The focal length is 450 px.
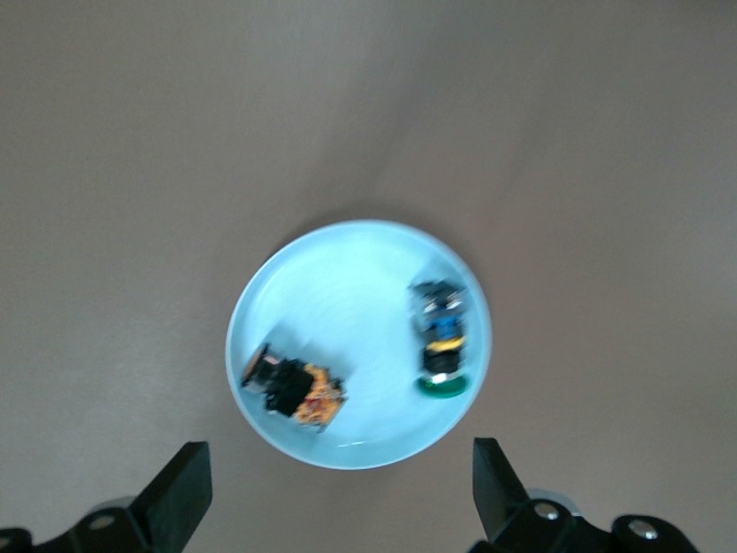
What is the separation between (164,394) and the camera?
12.60 inches

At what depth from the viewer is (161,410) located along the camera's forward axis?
1.059 feet

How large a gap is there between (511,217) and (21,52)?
327 mm

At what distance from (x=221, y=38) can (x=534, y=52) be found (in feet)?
0.679

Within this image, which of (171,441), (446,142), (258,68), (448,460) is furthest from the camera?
(448,460)

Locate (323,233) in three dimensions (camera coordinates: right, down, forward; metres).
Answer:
(-0.032, -0.032, 0.294)

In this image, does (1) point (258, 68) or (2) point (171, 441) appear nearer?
(1) point (258, 68)

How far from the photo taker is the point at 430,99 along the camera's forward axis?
301 millimetres

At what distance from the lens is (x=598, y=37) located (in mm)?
308

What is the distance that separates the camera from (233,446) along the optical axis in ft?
1.108

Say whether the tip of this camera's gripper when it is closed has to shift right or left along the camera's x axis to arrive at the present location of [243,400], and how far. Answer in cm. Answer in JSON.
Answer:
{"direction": "left", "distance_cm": 7.9}

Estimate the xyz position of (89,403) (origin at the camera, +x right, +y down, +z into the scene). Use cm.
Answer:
(-20.0, 8.7, 31.3)

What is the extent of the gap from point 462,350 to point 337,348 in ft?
0.296

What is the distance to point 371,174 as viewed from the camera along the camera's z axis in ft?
1.005

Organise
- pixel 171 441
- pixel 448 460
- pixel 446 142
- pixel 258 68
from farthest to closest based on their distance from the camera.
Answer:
pixel 448 460 → pixel 171 441 → pixel 446 142 → pixel 258 68

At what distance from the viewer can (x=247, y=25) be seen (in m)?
0.274

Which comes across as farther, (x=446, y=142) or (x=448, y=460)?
(x=448, y=460)

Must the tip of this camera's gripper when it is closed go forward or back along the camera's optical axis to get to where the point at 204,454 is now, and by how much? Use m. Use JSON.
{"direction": "back", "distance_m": 0.018}

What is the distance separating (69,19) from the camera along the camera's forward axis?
0.259 m

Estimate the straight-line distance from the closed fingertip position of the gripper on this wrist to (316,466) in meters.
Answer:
0.209

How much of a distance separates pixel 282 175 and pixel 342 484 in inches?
9.66

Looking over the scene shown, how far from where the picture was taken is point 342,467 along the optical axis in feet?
1.111

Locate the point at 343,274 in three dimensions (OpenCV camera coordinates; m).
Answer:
(-0.020, -0.005, 0.317)

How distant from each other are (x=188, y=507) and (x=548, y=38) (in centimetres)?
33.9

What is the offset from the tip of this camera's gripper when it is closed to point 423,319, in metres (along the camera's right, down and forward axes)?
(0.045, -0.036, 0.138)

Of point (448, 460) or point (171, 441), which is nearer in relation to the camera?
point (171, 441)

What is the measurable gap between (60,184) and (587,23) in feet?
1.197
